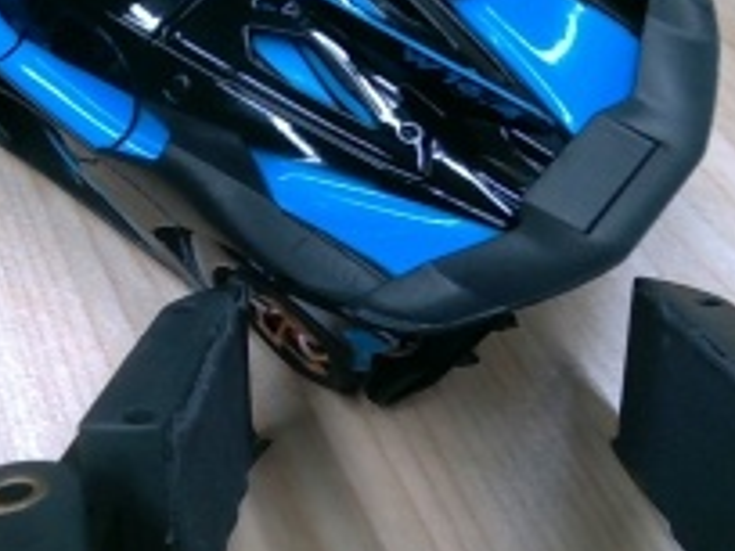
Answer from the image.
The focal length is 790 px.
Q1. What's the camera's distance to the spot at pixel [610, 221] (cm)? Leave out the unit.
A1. 7.9

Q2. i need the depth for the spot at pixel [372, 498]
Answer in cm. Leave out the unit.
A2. 10.4

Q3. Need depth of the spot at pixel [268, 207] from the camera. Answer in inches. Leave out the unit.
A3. 3.4

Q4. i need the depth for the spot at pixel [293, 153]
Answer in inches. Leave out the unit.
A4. 3.5

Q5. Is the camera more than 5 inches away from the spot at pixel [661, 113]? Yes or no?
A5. no

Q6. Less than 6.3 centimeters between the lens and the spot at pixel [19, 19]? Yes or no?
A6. no

